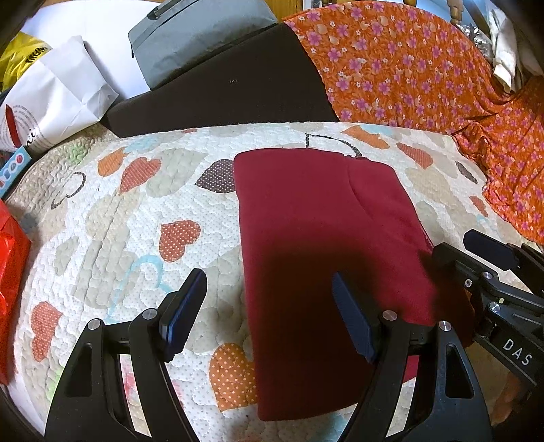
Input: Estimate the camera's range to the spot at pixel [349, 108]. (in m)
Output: 0.441 metres
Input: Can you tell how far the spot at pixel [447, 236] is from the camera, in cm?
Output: 23.1 centimetres
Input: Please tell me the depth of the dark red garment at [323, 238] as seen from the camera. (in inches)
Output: 6.1 inches
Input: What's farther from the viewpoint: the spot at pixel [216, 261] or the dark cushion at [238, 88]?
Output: the dark cushion at [238, 88]
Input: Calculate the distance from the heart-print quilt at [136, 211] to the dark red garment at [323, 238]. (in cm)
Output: 26.6 centimetres
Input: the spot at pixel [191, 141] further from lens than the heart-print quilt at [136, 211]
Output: yes
